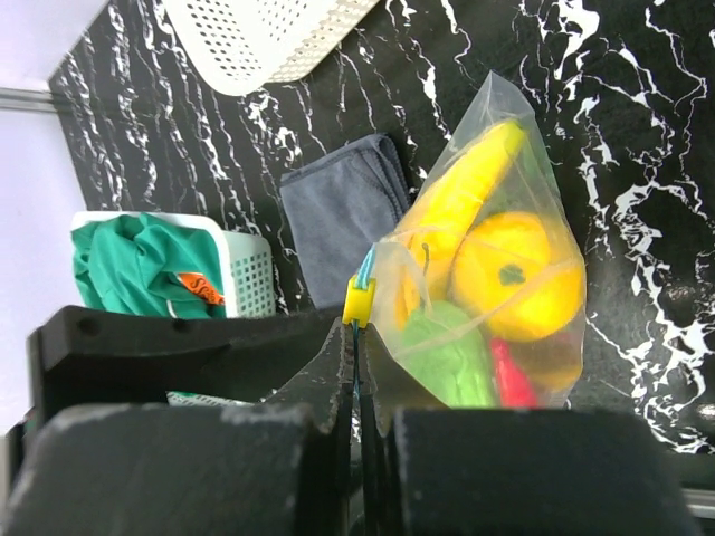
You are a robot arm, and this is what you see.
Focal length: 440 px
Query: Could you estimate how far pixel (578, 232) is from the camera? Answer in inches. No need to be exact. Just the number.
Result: 14
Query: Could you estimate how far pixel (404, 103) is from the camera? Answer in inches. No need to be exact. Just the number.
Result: 16
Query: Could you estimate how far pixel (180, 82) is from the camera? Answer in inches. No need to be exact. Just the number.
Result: 24
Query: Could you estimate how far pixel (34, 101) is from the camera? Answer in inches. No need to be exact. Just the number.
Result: 32
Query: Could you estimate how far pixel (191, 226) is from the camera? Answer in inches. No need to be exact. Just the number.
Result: 19
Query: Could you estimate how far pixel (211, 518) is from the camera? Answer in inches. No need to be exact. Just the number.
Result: 1
